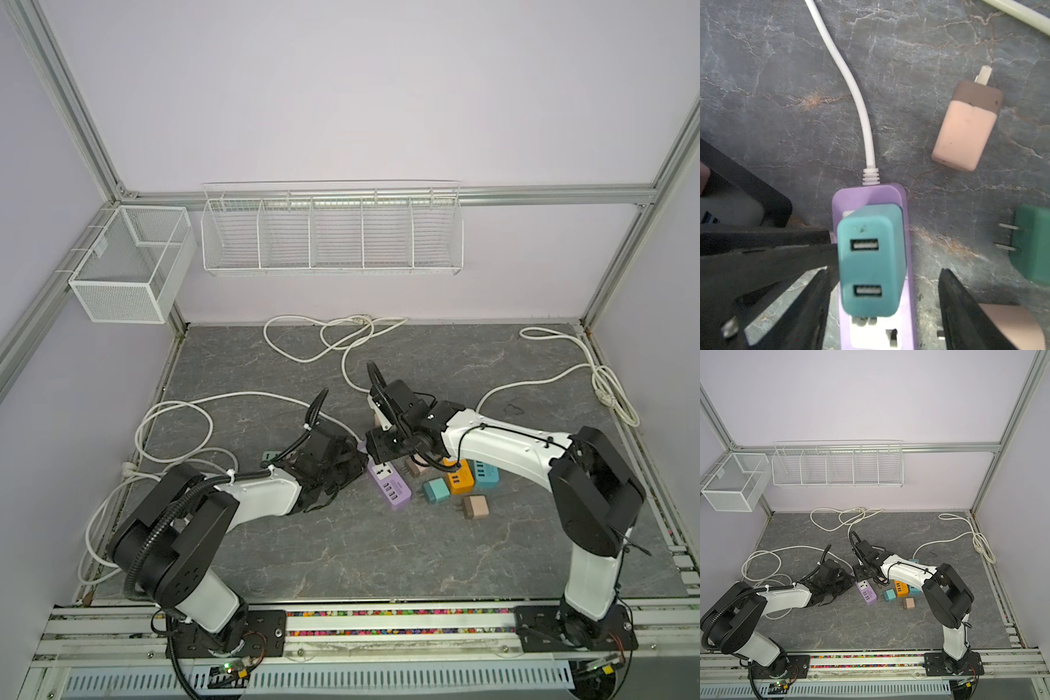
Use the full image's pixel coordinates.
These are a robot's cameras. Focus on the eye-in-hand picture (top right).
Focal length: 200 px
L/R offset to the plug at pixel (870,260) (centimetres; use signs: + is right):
-0.4
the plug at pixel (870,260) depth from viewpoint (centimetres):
8.4
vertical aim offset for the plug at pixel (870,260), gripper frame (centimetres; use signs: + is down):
-1.7
